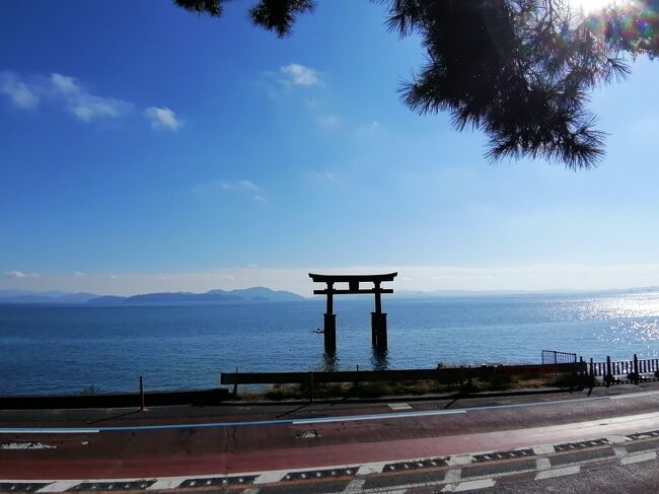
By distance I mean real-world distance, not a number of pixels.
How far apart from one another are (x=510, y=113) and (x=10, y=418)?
1406 cm

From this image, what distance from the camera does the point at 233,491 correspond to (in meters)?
8.13

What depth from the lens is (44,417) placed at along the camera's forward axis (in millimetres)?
13531

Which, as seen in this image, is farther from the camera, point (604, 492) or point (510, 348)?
point (510, 348)

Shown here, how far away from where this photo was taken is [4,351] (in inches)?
2375

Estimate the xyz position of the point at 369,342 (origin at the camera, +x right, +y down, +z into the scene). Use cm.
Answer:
(474, 1129, 6269)

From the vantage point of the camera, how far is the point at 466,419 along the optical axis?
13.0m

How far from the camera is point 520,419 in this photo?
12.9 m

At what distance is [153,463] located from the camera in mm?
9578

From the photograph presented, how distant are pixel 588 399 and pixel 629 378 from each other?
15.4ft

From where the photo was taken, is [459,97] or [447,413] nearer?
[459,97]

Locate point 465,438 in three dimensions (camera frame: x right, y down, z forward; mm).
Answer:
(2874, 4039, 11156)

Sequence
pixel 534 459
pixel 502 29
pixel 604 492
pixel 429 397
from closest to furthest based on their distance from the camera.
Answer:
pixel 502 29 < pixel 604 492 < pixel 534 459 < pixel 429 397

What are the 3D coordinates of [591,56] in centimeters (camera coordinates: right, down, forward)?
(246, -179, 498)

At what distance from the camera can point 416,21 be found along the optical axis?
17.1 ft

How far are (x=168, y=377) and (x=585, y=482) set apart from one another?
32534mm

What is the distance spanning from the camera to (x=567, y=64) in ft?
16.4

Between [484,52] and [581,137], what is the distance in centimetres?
131

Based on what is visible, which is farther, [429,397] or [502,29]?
[429,397]

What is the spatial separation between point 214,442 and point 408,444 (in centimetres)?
397

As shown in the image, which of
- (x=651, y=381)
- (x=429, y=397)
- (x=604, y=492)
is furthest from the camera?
(x=651, y=381)

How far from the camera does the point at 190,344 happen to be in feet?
213

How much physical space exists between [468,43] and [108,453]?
9667mm
